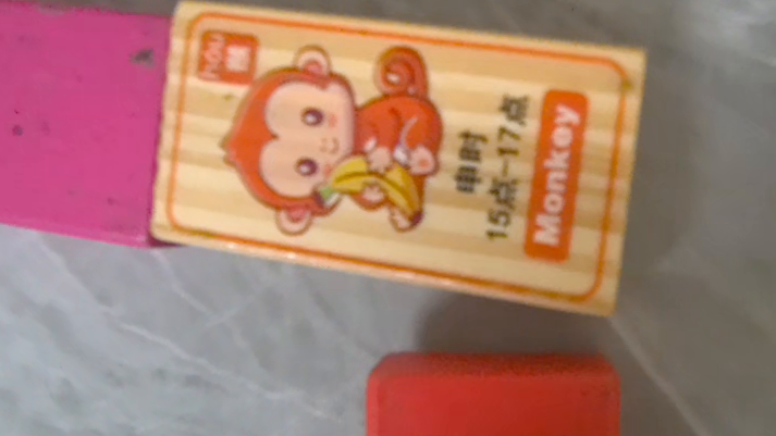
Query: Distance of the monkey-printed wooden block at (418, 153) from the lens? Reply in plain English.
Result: Along the camera's viewing axis, the monkey-printed wooden block at (418, 153) is 0.089 metres out.
